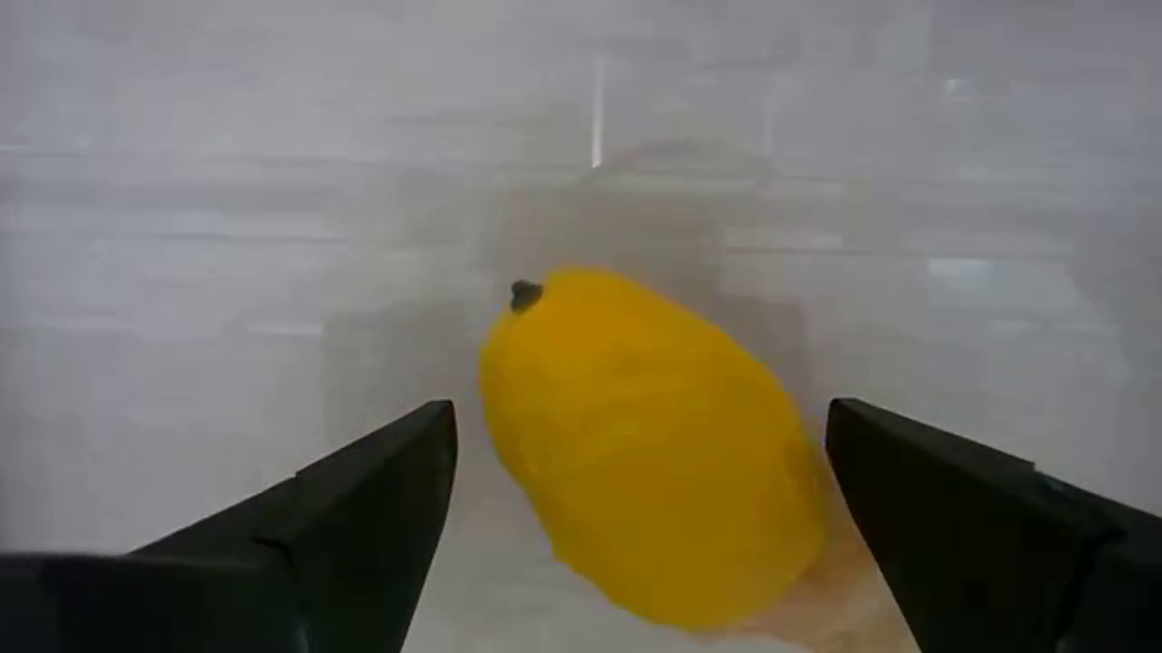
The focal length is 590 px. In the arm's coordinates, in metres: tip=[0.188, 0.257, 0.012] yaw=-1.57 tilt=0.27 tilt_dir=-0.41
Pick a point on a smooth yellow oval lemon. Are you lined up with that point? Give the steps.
Smooth yellow oval lemon: at (645, 445)
Spot straight below the gripper: (640, 434)
Gap right in the image ≈ -0.002 m
Gap up in the image ≈ 0.003 m
Image right, in the arm's axes = (cos(yaw), sin(yaw)) = (cos(-1.57), sin(-1.57)) = (0.001, -1.000)
Image up, in the arm's axes = (-sin(yaw), cos(yaw)) = (1.000, 0.001)
Move = gap right * image right + gap up * image up = -0.002 * (0.001, -1.000) + 0.003 * (1.000, 0.001) = (0.003, 0.002) m
New position = tip + move = (0.188, 0.257) + (0.003, 0.002) = (0.191, 0.259) m
Length of the move = sqrt(0.003^2 + 0.002^2) = 0.004 m
Lined up (within 0.02 m)? 0.004 < 0.02, so yes
